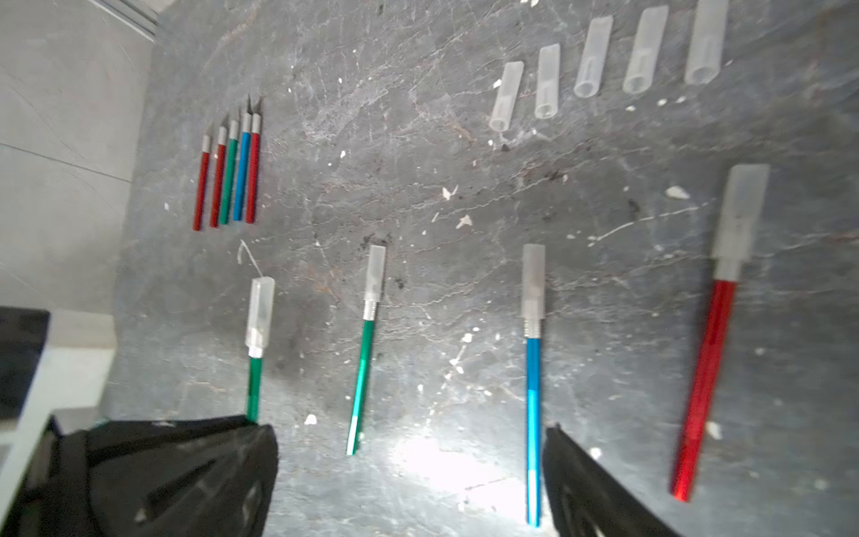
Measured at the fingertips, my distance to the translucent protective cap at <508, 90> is 200 mm.
